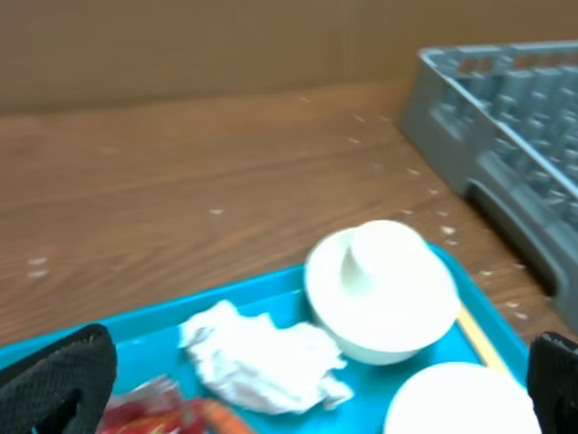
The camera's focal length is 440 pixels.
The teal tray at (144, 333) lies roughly 28.5 centimetres from the fingertips.
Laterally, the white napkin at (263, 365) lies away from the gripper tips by 3.9 centimetres left.
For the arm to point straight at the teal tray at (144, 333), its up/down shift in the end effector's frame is 17.1 centimetres down.
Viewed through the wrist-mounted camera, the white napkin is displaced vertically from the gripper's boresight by 15.8 centimetres down.
